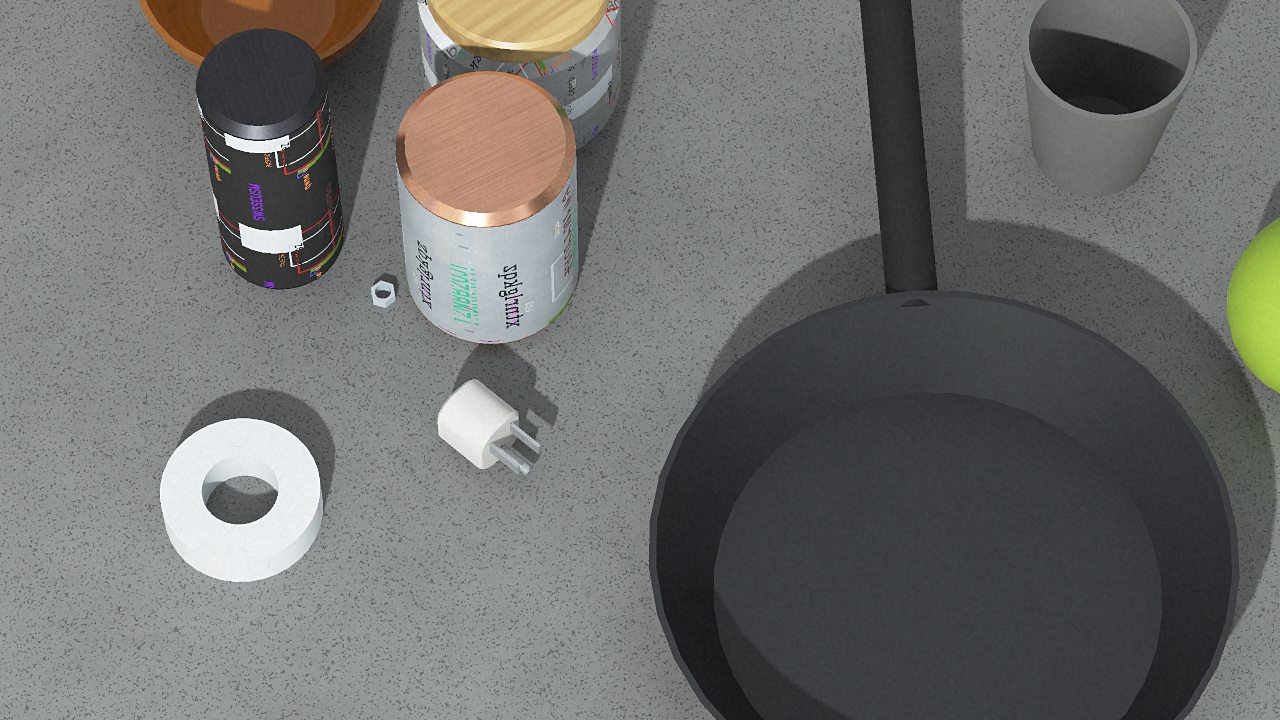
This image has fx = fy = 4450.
Prompt: What is the distance between the spot at (575, 664) and the plug at (483, 428), measured point to point (centimeters)?
Response: 11

Prompt: What depth does the camera see the plug at (483, 428) at (centimeters)?
Response: 185

Prompt: Say the depth of the can at (271, 157). Report lengths in centimeters.
Response: 181

Prompt: Judging from the image, how far is the spot at (1219, 172) from the spot at (110, 421) (centimeters)?
Response: 49

Prompt: How far does the camera sit from the spot at (1254, 127) (centimeters)?
Response: 195

Prompt: How far is the spot at (447, 263) from me, looking through this camera (centimeters)?
Response: 184

